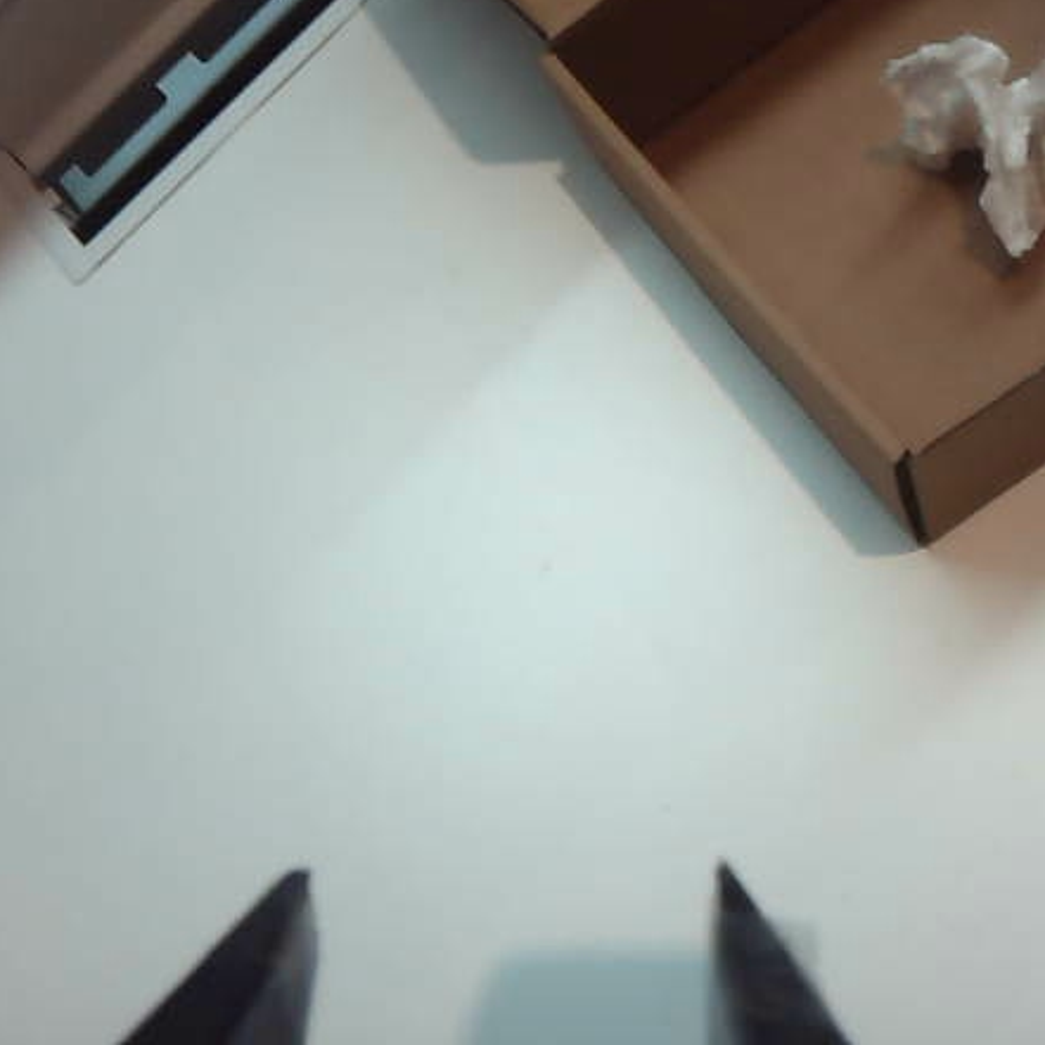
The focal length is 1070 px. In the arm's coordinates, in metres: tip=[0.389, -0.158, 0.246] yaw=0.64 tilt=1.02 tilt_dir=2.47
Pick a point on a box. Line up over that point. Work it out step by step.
Box: pixel (723, 39)
Spot straight below the gripper: (893, 989)
Error right in the image ≈ -0.022 m
Error up in the image ≈ 0.296 m
Image right, in the arm's axes = (cos(yaw), sin(yaw)) = (cos(0.64), sin(0.64)) = (0.802, 0.597)
Image up, in the arm's axes = (-sin(yaw), cos(yaw)) = (-0.597, 0.802)
Move = error right × image right + error up × image up = -0.022 × (0.802, 0.597) + 0.296 × (-0.597, 0.802) = (-0.194, 0.224) m
Goal = tip + move = (0.389, -0.158) + (-0.194, 0.224) = (0.195, 0.066) m
Length of the move = √((-0.194)² + 0.224²) = 0.296 m
Already lined up (within 0.02 m)? 0.296 ≥ 0.02, so no
